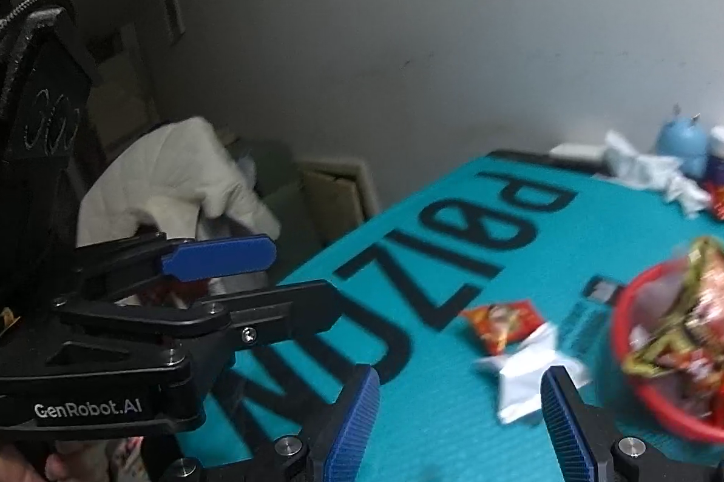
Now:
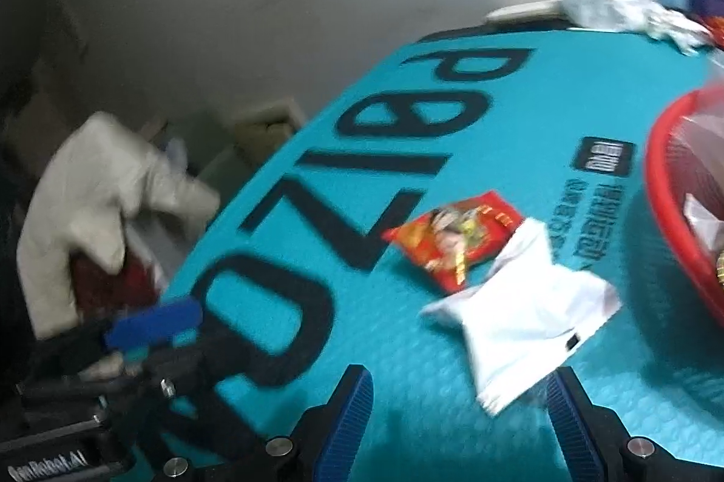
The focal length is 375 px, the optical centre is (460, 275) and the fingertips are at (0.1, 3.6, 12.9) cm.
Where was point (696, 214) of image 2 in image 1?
[638, 337]
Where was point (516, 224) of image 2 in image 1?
[539, 324]
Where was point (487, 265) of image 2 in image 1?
[517, 344]
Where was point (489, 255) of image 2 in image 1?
[520, 338]
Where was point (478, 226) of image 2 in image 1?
[517, 320]
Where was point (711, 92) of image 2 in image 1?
[668, 268]
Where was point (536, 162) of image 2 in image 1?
[559, 287]
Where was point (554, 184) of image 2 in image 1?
[567, 304]
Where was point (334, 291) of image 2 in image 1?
[412, 337]
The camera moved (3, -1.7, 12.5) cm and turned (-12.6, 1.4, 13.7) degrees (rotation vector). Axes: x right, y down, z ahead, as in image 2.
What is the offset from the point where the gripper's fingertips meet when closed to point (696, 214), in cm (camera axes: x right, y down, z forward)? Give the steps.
Match in image 1: (638, 337)
Lens distortion: too large to triangulate
Estimated depth ≈ 12.2 cm
Right of the camera ≈ 9.1 cm
Down from the camera ≈ -2.3 cm
Offset = (right, down, depth) − fingertips = (9.1, -2.3, 12.2) − (0.1, 3.6, 12.9) = (9.0, -5.9, -0.7) cm
Between the fingers? no
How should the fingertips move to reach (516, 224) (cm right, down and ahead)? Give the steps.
Match in image 1: (539, 324)
Lens distortion: too large to triangulate
Estimated depth ≈ 19.2 cm
Right of the camera = (x − centre x) × depth ÷ focal length = (516 − 460) × 19.2 ÷ 375 = 2.9 cm
Down from the camera = (y − centre y) × depth ÷ focal length = (224 − 275) × 19.2 ÷ 375 = -2.6 cm
Offset = (right, down, depth) − fingertips = (2.9, -2.6, 19.2) − (0.1, 3.6, 12.9) = (2.8, -6.2, 6.3) cm
Between the fingers? no
